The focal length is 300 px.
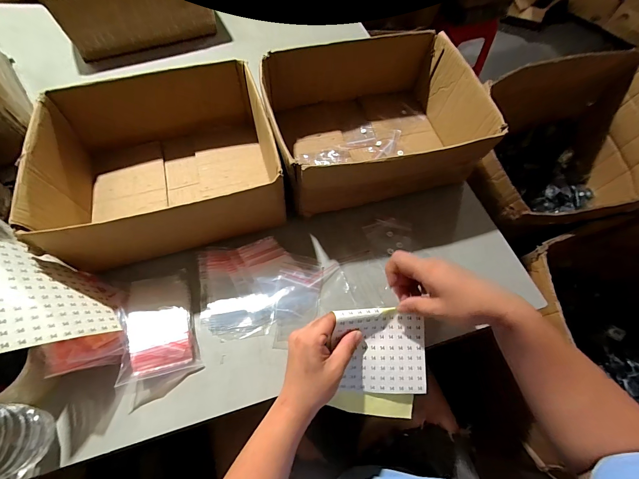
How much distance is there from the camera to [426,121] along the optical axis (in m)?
0.611

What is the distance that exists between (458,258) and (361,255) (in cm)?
15.5

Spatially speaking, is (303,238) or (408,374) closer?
(408,374)

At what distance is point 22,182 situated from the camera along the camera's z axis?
36.5cm

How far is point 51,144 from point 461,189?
64.2cm

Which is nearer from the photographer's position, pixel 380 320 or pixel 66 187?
pixel 380 320

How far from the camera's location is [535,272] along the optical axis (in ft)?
1.848

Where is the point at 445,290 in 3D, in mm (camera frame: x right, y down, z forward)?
(132, 54, 321)

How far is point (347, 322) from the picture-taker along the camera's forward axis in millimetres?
363

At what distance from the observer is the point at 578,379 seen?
0.955 ft

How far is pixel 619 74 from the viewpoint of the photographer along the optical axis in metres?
0.782

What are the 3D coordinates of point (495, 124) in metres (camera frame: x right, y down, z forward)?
(0.265, -0.174, 0.459)

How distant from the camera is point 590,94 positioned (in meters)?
0.792

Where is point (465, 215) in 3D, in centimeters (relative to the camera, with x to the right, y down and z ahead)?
(24.8, -4.1, 51.8)

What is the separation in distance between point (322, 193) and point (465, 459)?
49.4cm

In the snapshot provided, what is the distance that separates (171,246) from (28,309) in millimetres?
156

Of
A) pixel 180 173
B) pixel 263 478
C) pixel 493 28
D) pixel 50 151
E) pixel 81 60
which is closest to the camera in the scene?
pixel 263 478

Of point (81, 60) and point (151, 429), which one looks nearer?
point (151, 429)

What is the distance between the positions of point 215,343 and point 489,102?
0.532m

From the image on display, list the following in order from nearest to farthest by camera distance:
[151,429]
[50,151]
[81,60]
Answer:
1. [151,429]
2. [50,151]
3. [81,60]

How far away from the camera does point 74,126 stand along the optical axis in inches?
18.59

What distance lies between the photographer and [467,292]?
311 mm

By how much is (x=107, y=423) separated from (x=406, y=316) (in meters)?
0.382
